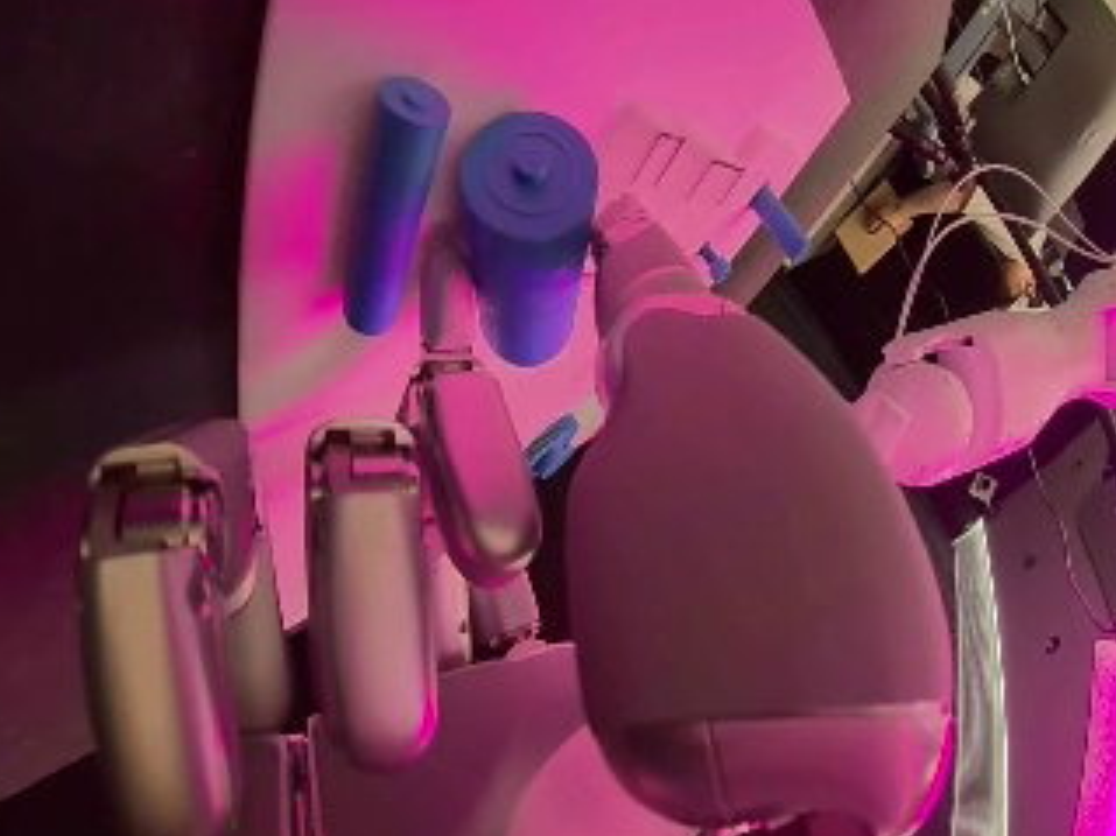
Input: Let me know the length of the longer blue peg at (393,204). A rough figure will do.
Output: 5 cm.
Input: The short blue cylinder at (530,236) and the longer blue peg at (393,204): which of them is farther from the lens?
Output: The short blue cylinder.
